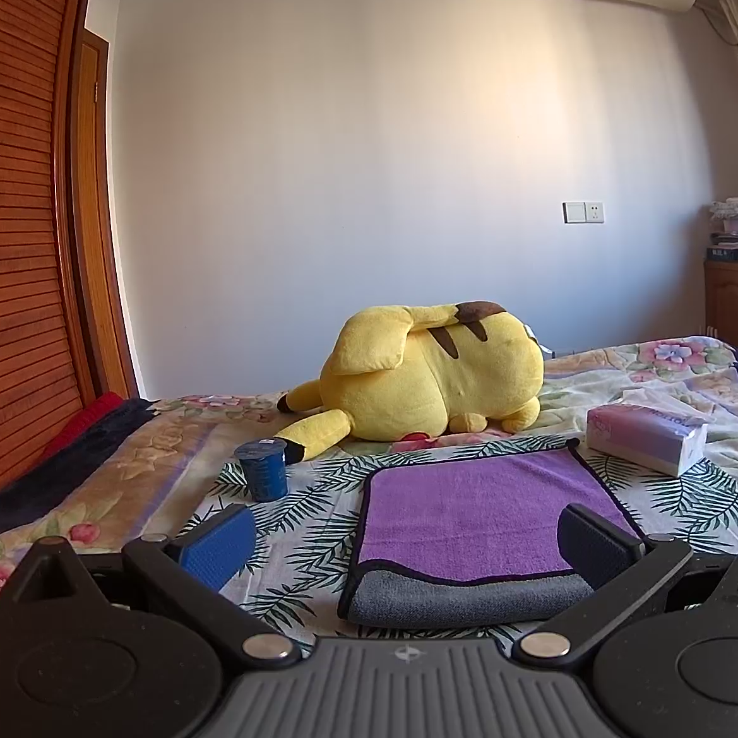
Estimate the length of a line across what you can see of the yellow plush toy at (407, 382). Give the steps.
Real size ≈ 21.2 cm
Edge pixels: (397, 306), (414, 433)
Apparent size = √((414 − 397)² + (433 − 306)²) = 128 px
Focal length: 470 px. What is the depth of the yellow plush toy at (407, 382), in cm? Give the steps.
Depth = focal length × real size / apparent size = 470 × 21.2 / 128 = 77.8 cm
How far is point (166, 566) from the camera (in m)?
0.080
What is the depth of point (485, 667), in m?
0.056
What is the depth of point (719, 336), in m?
1.654
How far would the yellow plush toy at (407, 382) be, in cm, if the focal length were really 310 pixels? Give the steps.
Depth = focal length × real size / apparent size = 310 × 21.2 / 128 = 51.3 cm
